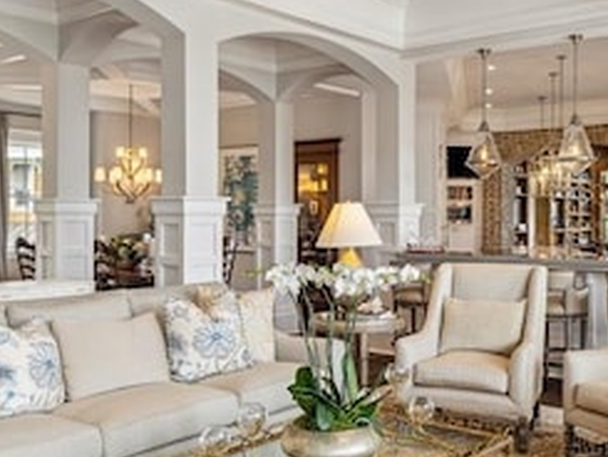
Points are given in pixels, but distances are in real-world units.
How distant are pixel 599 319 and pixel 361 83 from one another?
160 inches

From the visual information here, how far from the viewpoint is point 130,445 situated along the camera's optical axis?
3.30 meters

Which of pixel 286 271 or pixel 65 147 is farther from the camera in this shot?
pixel 65 147

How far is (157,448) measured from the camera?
134 inches

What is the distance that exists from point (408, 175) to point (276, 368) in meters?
3.65

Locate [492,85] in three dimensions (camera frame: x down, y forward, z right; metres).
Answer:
(-1.91, 10.40, 2.56)

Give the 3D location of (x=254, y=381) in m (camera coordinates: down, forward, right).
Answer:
(0.76, 3.94, -0.23)

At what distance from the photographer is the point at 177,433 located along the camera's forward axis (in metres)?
3.46

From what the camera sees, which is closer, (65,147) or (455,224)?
(65,147)

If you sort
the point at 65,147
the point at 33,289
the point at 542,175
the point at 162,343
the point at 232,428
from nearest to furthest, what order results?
the point at 232,428, the point at 162,343, the point at 33,289, the point at 65,147, the point at 542,175

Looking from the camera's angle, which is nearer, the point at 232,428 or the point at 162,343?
the point at 232,428

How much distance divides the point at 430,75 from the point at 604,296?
3.34 m

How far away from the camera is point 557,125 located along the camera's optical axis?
11.6 m

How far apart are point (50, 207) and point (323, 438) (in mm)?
4590

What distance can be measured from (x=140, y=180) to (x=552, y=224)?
20.7ft

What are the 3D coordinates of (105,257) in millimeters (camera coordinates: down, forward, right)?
(380, 10699, -2551)

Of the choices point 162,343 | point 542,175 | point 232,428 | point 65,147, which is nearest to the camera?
point 232,428

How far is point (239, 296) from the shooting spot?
174 inches

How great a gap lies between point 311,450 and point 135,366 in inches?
59.0

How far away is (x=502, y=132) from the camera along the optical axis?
40.1 ft

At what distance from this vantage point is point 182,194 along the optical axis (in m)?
5.36

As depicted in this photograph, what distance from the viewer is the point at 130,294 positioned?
4207 mm

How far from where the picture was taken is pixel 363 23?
643cm
